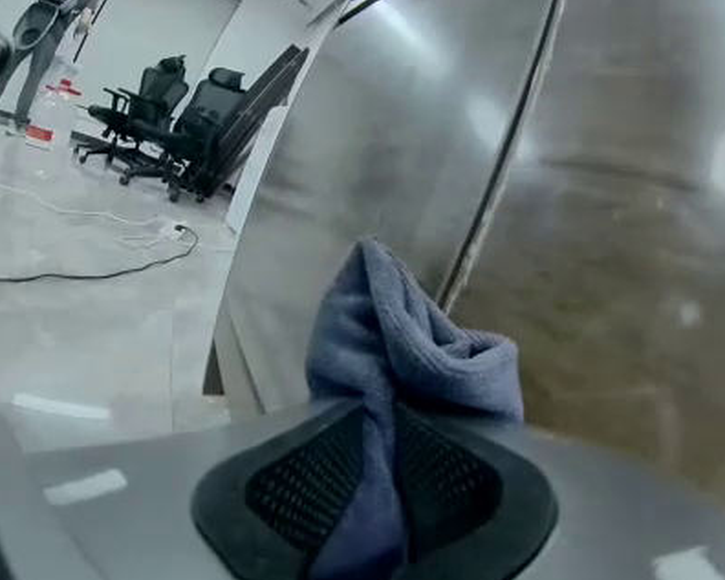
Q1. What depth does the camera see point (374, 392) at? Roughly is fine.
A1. 4 inches.

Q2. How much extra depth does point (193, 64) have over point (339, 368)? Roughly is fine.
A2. 92 inches.

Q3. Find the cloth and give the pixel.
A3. (405, 343)

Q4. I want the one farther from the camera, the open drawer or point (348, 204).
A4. No open drawer in this image.

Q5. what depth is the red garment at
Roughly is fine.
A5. Not in frame.

